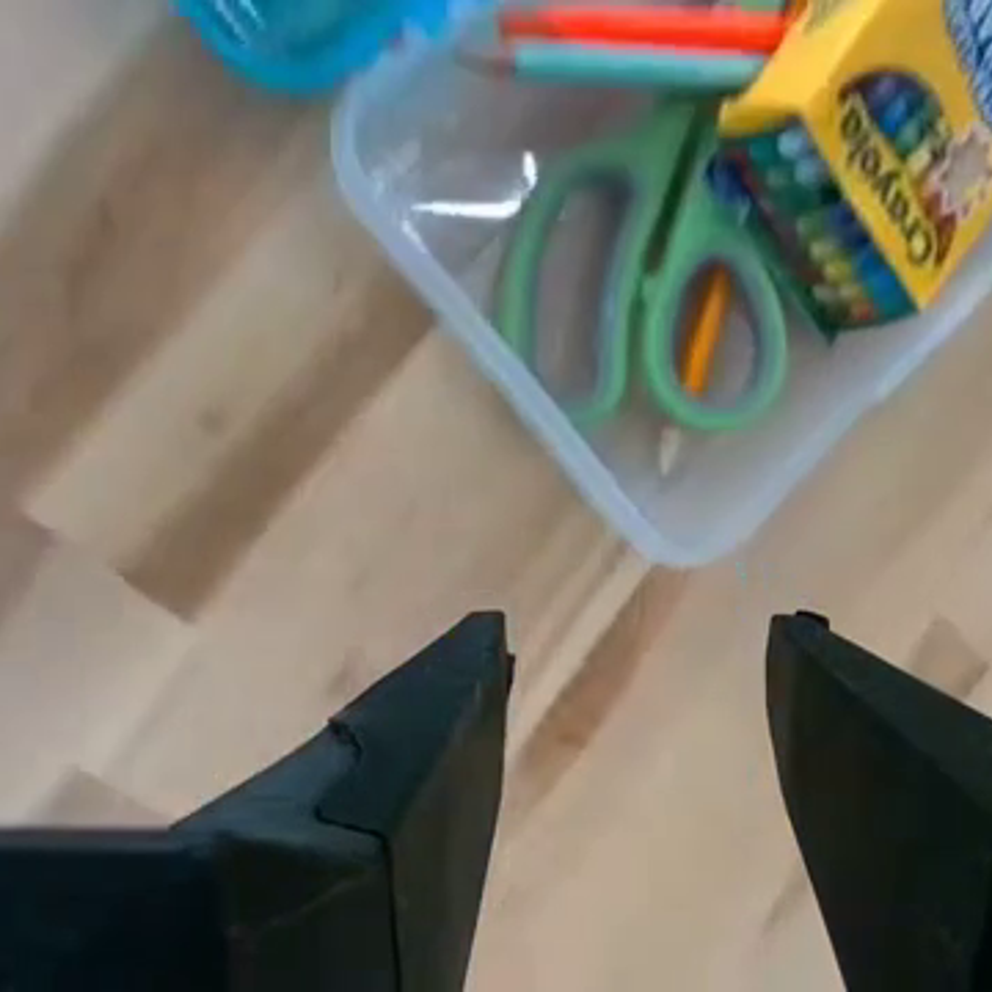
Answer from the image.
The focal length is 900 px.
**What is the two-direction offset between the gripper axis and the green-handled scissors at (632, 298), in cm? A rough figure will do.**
1 cm right and 3 cm up.

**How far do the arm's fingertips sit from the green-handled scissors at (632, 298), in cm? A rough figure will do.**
14 cm.

